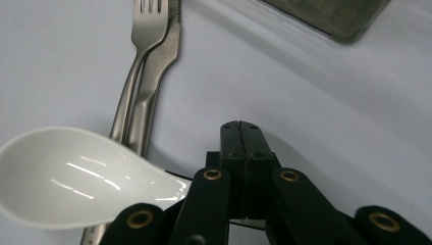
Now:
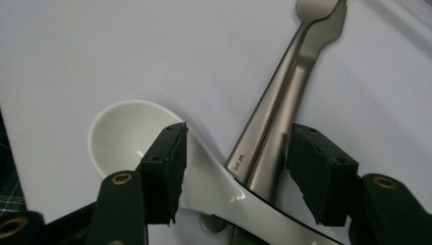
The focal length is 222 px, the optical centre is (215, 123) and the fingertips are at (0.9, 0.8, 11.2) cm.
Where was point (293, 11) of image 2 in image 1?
[133, 43]
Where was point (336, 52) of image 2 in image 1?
[180, 72]
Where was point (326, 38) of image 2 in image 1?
[167, 61]
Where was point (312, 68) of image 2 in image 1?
[156, 98]
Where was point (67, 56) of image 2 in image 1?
out of view
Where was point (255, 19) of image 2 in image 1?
[98, 63]
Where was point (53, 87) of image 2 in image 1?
out of view
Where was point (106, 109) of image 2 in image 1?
out of view
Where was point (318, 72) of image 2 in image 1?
[164, 99]
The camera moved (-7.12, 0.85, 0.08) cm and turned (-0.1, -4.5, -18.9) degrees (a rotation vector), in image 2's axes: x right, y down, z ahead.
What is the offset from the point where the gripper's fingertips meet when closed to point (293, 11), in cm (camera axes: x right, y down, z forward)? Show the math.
In image 1: (133, 43)
Lens distortion: small
Corrected for the turn = (133, 43) rotated by (0.1, 4.5, 18.9) degrees = (181, 25)
Shift in x = 181 − 293 = -112 px
Pixels from centre = 181 − 215 = -34 px
Depth = (focal length × move right − pixels from centre × move ahead) / shift = (222 × (-7.12) − (-34) × 0.08) / (-112) = (-1580.64 − (-2.72)) / (-112) = -1577.92 / (-112) = 14.1 cm
Right of the camera ≈ 5.1 cm
Down from the camera ≈ -7.2 cm
Offset = (right, down, depth) − fingertips = (5.1, -7.2, 14.1) − (0.9, 0.8, 11.2) = (4.2, -8.0, 2.9) cm
Between the fingers? no
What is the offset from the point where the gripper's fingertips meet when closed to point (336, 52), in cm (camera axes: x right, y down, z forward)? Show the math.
In image 1: (180, 72)
Lens distortion: small
Corrected for the turn = (180, 72) rotated by (0.1, 4.5, 18.9) degrees = (216, 66)
Shift in x = 216 − 336 = -120 px
Pixels from centre = 216 − 215 = 1 px
Depth = (focal length × move right − pixels from centre × move ahead) / shift = (222 × (-7.12) − 1 × 0.08) / (-120) = (-1580.64 − 0.08) / (-120) = -1580.72 / (-120) = 13.2 cm
Right of the camera = (x − centre x) × depth / focal length = (336 − 215) × 13.2 / 222 = 7.2 cm
Down from the camera = (y − centre y) × depth / focal length = (52 − 123) × 13.2 / 222 = -4.2 cm
Offset = (right, down, depth) − fingertips = (7.2, -4.2, 13.2) − (0.9, 0.8, 11.2) = (6.3, -5.0, 2.0) cm
Between the fingers? no
